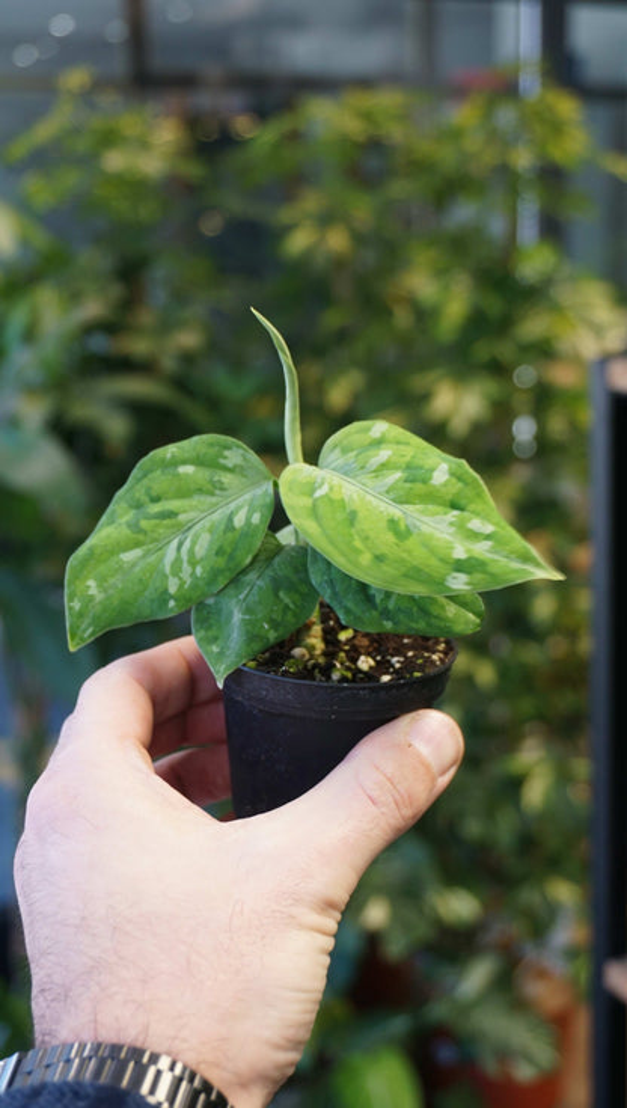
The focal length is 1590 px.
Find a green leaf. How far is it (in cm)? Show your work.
Pixel: (404, 514)
Edges: (290, 466), (558, 578)
Size in the image = sqrt((558 - 290)^2 + (578 - 466)^2) = 290 px
Physical size: about 7.0 cm
Distance from the camera = focal length * physical size / size in the image = 1590 * 7.0 / 290 = 38.4 cm
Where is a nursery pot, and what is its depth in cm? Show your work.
Pixel: (306, 727)
Edges: (231, 757), (454, 658)
Size in the image = sqrt((454 - 231)^2 + (757 - 658)^2) = 244 px
Physical size: about 6.6 cm
Distance from the camera = focal length * physical size / size in the image = 1590 * 6.6 / 244 = 43.0 cm
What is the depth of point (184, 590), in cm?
41.5
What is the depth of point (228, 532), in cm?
41.3
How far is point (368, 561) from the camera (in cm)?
38.1
